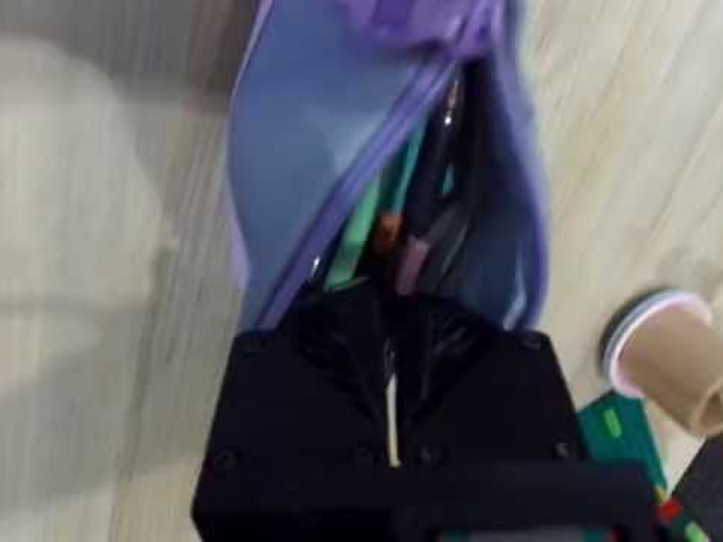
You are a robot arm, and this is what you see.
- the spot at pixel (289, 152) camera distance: 7.2 in
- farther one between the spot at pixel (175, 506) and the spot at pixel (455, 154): the spot at pixel (175, 506)
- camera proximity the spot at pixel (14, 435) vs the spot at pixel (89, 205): the spot at pixel (89, 205)
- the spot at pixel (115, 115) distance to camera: 8.5 in
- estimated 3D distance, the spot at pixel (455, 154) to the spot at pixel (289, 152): 2.2 in
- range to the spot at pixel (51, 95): 8.2 in
